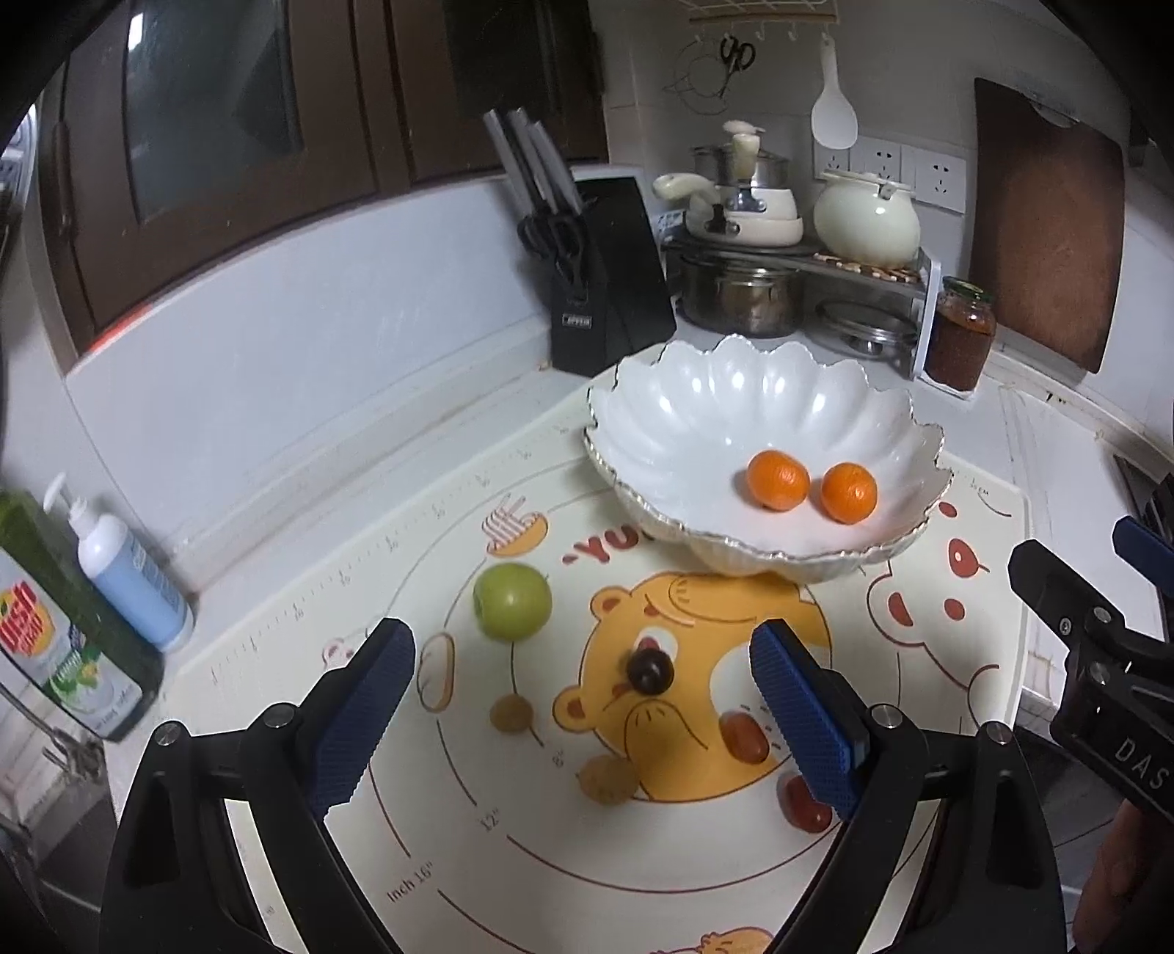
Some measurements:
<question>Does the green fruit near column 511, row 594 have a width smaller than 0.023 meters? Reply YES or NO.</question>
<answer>NO</answer>
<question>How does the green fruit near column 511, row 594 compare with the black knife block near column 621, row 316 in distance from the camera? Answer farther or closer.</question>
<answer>closer</answer>
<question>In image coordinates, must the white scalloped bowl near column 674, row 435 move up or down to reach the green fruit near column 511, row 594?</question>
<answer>down</answer>
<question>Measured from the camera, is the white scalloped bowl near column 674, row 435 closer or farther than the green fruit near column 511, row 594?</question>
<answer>farther</answer>
